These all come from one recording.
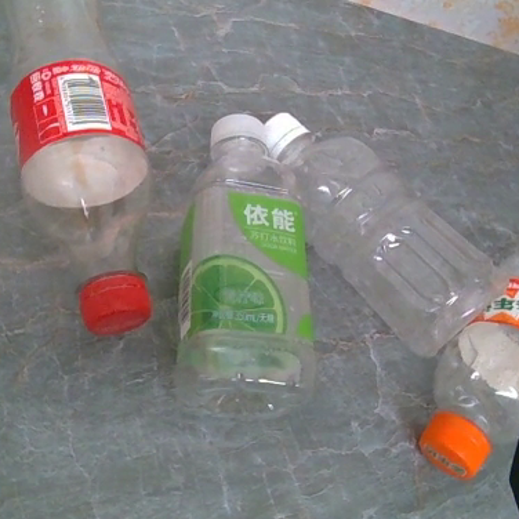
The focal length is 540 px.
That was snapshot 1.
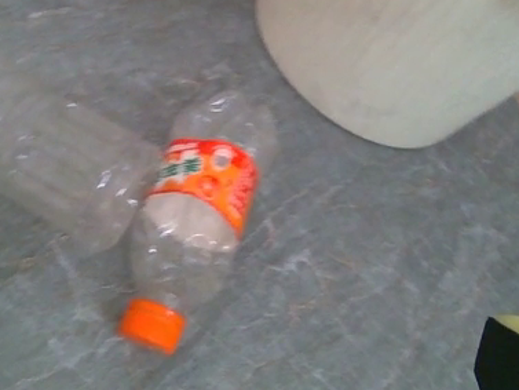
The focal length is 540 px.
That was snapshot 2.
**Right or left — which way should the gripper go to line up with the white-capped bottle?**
left

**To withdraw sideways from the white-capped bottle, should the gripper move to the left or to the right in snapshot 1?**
left

